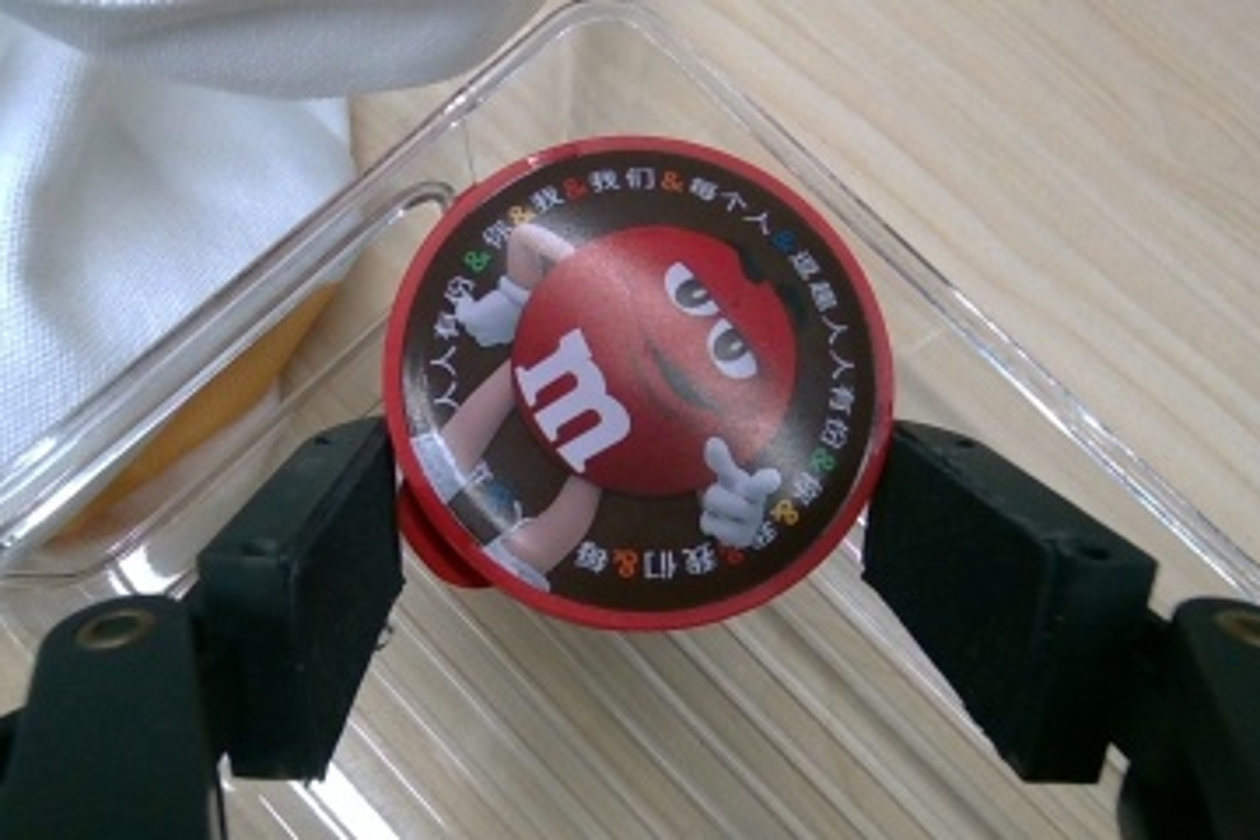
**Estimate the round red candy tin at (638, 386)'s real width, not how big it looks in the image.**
0.056 m

